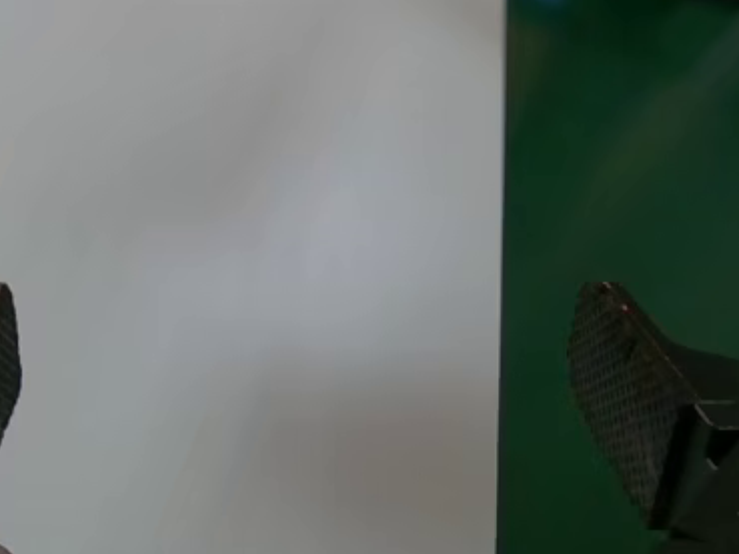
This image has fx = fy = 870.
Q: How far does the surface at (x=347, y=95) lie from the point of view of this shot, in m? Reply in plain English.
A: Looking through the camera, the surface at (x=347, y=95) is about 0.712 metres away.
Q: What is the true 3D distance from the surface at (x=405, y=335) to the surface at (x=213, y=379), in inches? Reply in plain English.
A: The vector from the surface at (x=405, y=335) to the surface at (x=213, y=379) has a length of 5.6 inches.
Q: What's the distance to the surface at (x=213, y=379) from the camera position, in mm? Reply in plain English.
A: The surface at (x=213, y=379) lies at roughly 532 millimetres from the camera.
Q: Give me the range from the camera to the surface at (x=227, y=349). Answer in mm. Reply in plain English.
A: Looking through the camera, the surface at (x=227, y=349) is about 547 millimetres away.
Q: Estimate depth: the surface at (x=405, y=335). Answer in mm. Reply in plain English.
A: The depth of the surface at (x=405, y=335) is 606 millimetres.
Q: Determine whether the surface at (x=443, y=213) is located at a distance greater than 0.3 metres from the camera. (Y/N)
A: Y
